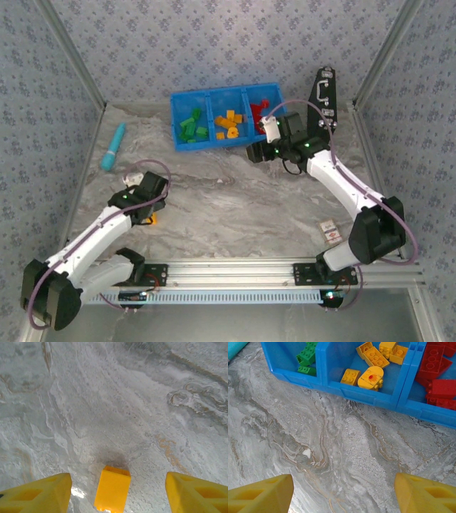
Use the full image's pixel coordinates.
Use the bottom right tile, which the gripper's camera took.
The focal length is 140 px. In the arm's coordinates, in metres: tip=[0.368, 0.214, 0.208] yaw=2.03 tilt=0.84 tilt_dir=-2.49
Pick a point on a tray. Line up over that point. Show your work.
Tray: pixel (370, 397)
Going straight down, the gripper lands at: (364, 482)
Error right in the picture ≈ 0.026 m
Error up in the picture ≈ 0.148 m
Picture right, in the arm's axes = (cos(yaw), sin(yaw)) = (cos(2.03), sin(2.03)) = (-0.443, 0.896)
Picture up, in the arm's axes = (-sin(yaw), cos(yaw)) = (-0.896, -0.443)
Move = error right * picture right + error up * picture up = 0.026 * (-0.443, 0.896) + 0.148 * (-0.896, -0.443) = (-0.144, -0.042) m
New position = tip + move = (0.368, 0.214) + (-0.144, -0.042) = (0.224, 0.172) m
Distance to move = sqrt((-0.144)^2 + (-0.042)^2) = 0.150 m
Already lined up (within 0.02 m)? 0.150 >= 0.02, so no
